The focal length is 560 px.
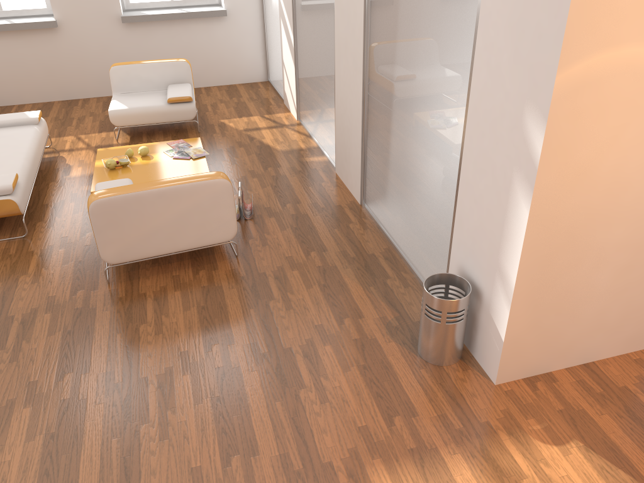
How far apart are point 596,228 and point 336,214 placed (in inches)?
90.8

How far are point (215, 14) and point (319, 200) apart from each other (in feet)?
12.9

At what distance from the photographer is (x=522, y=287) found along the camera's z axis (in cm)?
261

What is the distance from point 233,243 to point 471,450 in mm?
2319

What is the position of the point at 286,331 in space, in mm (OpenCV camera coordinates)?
(-212, 537, 3321)

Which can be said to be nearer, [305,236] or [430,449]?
[430,449]

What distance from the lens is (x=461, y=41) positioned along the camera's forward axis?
2.75 m

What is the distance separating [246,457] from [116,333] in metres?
1.25

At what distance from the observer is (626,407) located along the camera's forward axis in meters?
2.78

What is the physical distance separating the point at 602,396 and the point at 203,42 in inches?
259

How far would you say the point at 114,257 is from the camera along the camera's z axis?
3.64 meters

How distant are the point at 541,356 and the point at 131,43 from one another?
21.5 feet

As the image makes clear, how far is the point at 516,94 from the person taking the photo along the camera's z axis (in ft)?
7.72

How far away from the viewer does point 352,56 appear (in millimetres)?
4287

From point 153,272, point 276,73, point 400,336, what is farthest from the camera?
point 276,73

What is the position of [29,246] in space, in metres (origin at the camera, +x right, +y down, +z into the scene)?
(-2.21, 0.04, 4.22)

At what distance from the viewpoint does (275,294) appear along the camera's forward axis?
3.64 meters

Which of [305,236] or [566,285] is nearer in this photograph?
[566,285]

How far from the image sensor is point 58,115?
6884 mm

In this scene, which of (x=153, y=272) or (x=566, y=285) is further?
(x=153, y=272)

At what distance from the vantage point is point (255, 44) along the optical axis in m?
7.74

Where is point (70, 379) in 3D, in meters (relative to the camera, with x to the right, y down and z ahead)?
(-1.36, 0.75, 3.02)

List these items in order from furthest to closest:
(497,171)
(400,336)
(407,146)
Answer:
(407,146) > (400,336) > (497,171)
